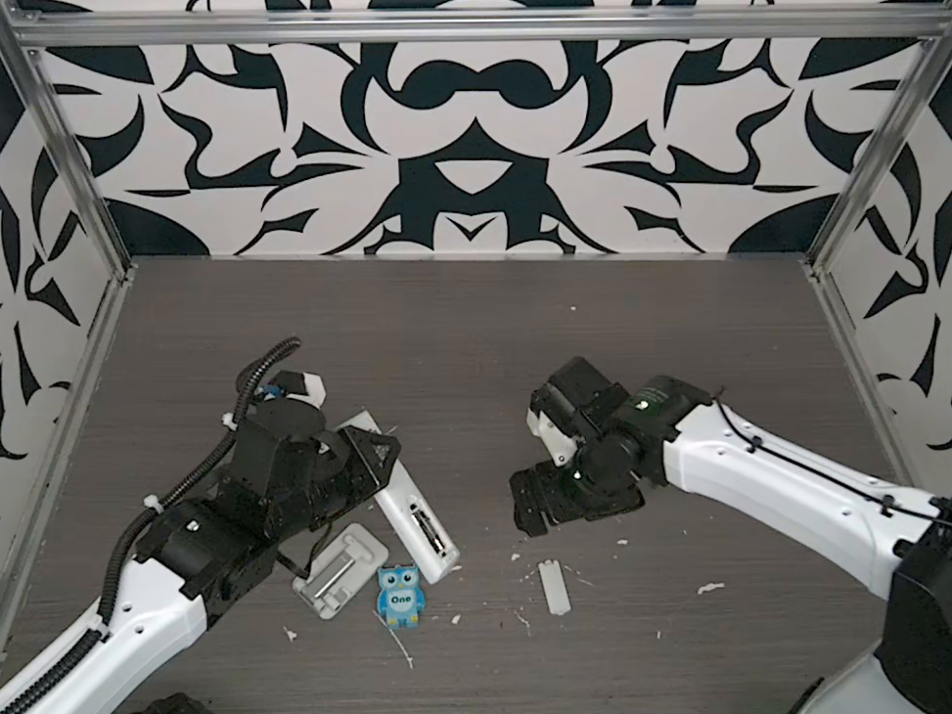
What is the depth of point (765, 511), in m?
0.54
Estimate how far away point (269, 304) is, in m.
1.22
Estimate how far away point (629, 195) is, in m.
1.18
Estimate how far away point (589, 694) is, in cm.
81.2
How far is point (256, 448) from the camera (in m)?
0.56
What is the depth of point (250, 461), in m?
0.57
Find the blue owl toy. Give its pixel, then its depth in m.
(401, 598), 0.857 m
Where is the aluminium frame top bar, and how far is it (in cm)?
(22, 24), 93.6 cm
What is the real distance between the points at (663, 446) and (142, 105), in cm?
87.4
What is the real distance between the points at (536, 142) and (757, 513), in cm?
71.0
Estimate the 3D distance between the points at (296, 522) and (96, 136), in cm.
76.4
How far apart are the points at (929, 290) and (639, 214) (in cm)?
42.0
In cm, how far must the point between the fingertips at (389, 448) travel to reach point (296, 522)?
17.7
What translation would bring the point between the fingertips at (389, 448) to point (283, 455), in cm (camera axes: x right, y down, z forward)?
-6.9, -2.6, -20.3
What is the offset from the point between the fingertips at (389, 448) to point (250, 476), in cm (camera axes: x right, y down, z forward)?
-9.3, -1.0, -21.0
